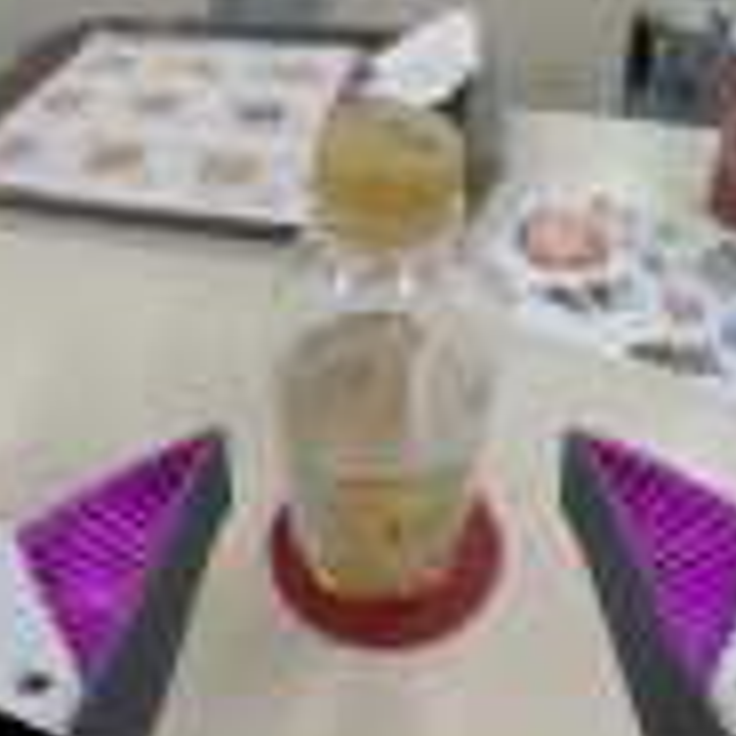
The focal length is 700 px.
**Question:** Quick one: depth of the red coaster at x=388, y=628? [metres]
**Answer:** It's about 0.247m away.

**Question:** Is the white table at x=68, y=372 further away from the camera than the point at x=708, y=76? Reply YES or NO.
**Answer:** NO

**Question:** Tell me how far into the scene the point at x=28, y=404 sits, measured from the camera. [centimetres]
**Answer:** Somewhere near 30.9cm.

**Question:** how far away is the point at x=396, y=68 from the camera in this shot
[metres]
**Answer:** Roughly 0.502m from the viewpoint.

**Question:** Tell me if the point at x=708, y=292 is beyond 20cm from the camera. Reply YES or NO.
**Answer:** YES

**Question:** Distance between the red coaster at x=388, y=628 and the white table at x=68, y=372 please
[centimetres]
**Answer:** About 19.3cm.

